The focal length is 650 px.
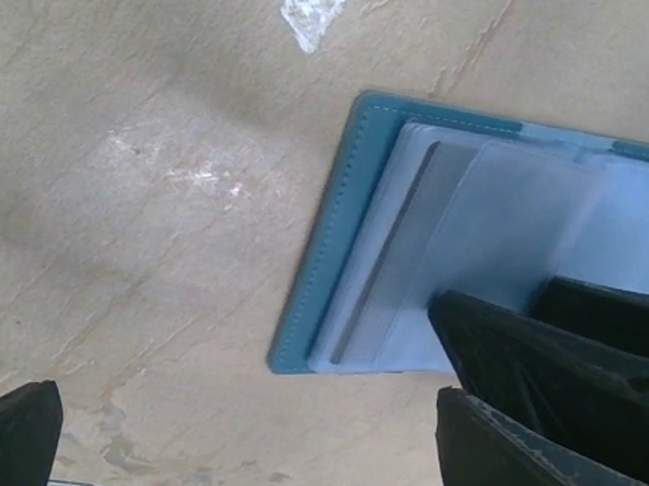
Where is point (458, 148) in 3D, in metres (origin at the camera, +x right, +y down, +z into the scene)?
(0.039, -0.028, 0.197)

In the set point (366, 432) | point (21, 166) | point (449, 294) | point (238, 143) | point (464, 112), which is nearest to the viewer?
point (21, 166)

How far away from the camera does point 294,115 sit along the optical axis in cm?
18.1

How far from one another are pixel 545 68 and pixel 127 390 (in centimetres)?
16.8

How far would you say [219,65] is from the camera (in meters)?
0.165

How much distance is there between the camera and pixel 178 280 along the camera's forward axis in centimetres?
19.5

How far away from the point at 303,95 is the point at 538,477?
120mm

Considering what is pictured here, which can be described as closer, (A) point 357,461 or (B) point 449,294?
(B) point 449,294

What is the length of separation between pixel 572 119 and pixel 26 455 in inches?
7.54

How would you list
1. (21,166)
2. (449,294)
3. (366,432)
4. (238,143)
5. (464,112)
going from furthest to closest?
(366,432) → (449,294) → (464,112) → (238,143) → (21,166)

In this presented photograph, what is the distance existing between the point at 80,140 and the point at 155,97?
0.022 metres

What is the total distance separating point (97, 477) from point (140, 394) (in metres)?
0.043

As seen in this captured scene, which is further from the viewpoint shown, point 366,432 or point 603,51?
point 366,432

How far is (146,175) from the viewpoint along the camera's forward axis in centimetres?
17.3

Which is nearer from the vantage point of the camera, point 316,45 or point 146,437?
point 316,45

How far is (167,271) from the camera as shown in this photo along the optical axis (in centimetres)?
19.2

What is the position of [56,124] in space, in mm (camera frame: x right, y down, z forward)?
(-66, -29, 157)

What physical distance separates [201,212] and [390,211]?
0.057m

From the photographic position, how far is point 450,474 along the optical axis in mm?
133

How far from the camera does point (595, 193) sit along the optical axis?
0.752ft

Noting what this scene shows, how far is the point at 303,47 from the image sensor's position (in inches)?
6.77

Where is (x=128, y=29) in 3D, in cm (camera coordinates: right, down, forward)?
(-4.6, -5.0, 15.2)

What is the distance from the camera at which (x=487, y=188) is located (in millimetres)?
209
